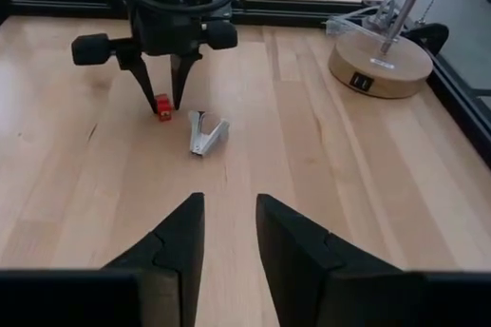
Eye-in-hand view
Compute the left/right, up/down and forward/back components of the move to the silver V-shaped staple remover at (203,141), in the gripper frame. left by 11mm, down by 57mm and forward by 250mm
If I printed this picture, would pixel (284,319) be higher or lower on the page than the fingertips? lower
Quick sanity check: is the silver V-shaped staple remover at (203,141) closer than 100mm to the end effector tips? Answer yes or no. no
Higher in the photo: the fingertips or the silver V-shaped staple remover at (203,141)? the silver V-shaped staple remover at (203,141)
